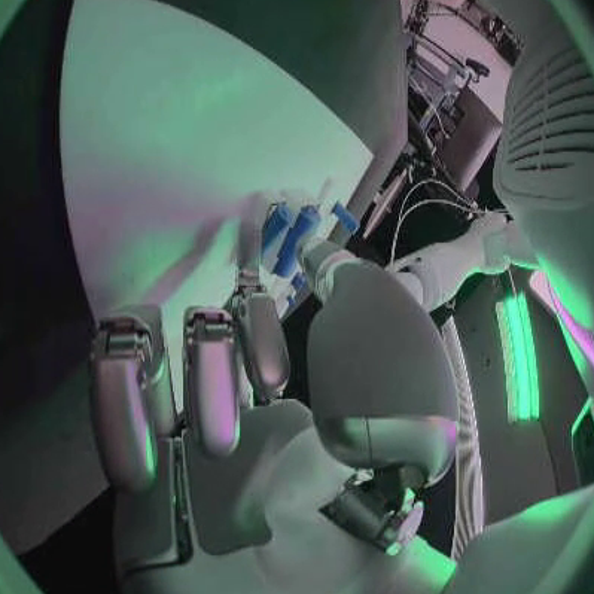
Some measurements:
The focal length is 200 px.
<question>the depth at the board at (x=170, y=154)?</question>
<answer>2.5 inches</answer>
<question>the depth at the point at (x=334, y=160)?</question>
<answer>7.8 inches</answer>
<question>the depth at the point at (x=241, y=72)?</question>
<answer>2.5 inches</answer>
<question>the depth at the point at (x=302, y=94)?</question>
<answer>4.0 inches</answer>
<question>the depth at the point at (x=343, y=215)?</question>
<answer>10.8 inches</answer>
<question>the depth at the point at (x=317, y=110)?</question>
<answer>4.9 inches</answer>
